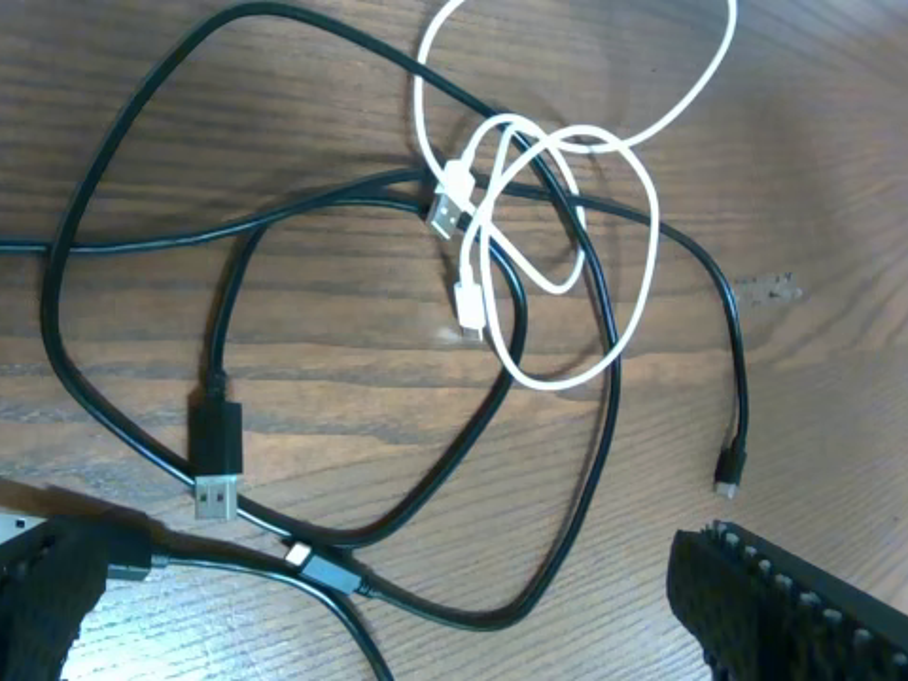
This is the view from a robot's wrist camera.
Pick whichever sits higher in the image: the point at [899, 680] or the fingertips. the fingertips
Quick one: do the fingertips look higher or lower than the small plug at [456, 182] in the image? lower
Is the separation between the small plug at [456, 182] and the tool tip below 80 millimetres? no
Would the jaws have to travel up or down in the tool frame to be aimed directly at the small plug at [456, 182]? up
